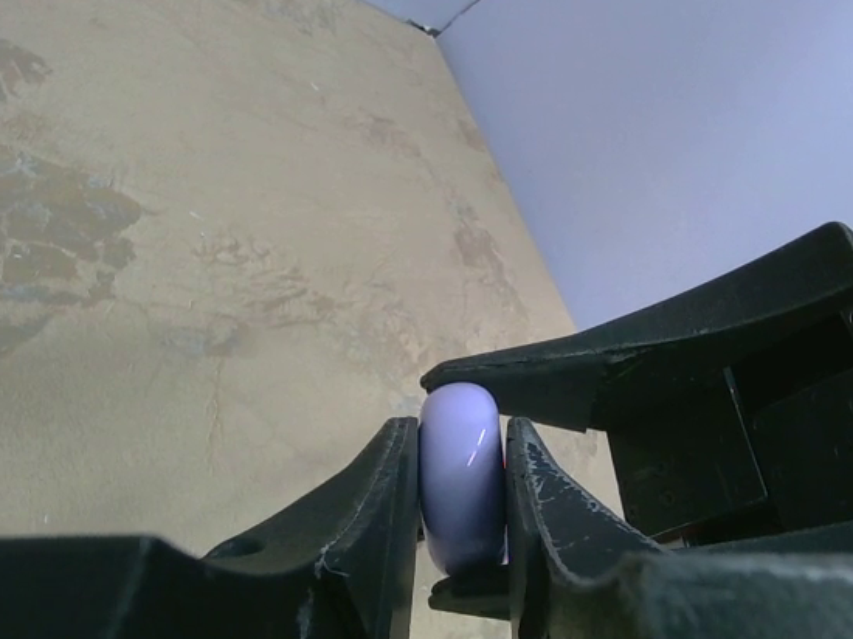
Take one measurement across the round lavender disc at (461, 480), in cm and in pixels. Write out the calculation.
Real size: about 4.3 cm
Endpoints: (457, 383), (465, 569)
Apparent size = sqrt((465 - 457)^2 + (569 - 383)^2) = 186 px
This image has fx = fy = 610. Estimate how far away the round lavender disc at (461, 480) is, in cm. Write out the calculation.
Depth = focal length * real size / apparent size = 610 * 4.3 / 186 = 14.1 cm
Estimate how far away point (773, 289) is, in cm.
16.0
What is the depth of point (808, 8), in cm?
60.7
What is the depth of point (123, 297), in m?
0.289
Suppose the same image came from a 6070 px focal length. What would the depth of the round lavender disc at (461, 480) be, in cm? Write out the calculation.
Depth = focal length * real size / apparent size = 6070 * 4.3 / 186 = 140.3 cm
